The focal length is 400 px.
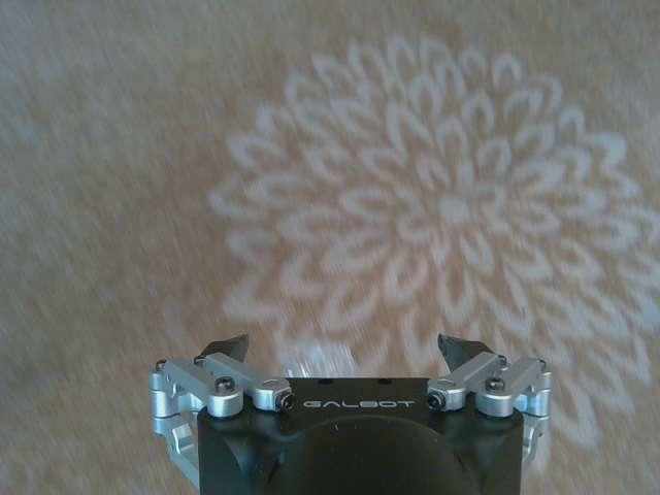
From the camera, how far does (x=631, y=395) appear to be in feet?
1.166

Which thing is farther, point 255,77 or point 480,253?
point 255,77

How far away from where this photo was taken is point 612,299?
1.263 feet

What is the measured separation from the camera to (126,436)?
0.296 metres

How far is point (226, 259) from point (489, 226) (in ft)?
0.828

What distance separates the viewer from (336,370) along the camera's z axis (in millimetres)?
331

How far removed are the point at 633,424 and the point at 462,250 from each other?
208 mm

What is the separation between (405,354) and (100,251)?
272 millimetres

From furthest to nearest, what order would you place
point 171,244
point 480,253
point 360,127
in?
point 360,127 → point 480,253 → point 171,244

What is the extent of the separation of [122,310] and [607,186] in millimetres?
494

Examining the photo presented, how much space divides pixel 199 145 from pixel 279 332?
0.192 meters

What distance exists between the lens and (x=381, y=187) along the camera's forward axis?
15.49 inches

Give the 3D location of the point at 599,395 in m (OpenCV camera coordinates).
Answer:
(0.242, 0.128, 0.352)

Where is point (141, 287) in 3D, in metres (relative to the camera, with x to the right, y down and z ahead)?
(-0.151, 0.030, 0.333)

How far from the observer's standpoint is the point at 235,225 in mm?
361

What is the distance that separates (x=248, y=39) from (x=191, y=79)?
8.0cm

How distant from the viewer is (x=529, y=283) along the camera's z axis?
1.244 ft

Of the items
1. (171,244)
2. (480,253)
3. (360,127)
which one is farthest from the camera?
(360,127)

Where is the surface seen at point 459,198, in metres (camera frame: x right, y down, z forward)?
(0.134, -0.052, 0.401)

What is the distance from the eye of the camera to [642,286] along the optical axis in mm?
395

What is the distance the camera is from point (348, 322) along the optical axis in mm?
346

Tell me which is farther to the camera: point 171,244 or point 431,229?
point 431,229
